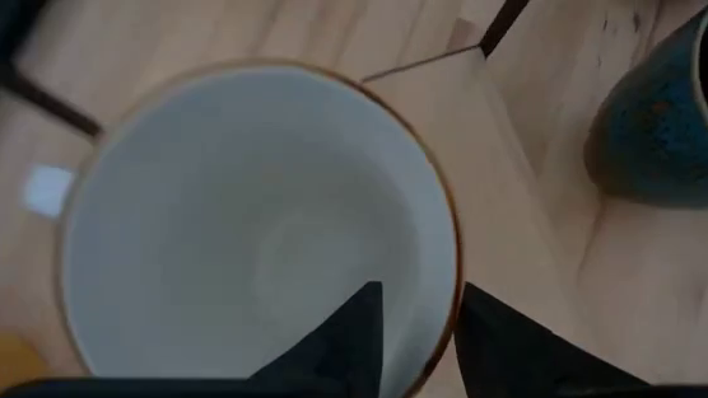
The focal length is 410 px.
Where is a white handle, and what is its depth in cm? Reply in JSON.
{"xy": [49, 183], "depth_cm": 23.7}
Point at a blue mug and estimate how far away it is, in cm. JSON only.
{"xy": [688, 146], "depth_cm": 18.1}
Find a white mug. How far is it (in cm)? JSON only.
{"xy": [259, 197], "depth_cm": 12.6}
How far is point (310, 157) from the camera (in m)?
0.12
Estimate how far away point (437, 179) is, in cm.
9.8
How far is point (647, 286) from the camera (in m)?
0.27
